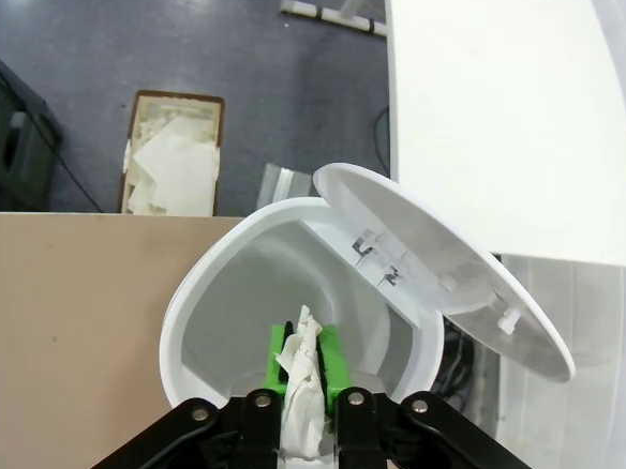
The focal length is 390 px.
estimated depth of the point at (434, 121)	40 cm
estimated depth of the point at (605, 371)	94 cm
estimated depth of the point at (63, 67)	104 cm
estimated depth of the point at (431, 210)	8 cm
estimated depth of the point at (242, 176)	121 cm
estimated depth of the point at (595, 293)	101 cm
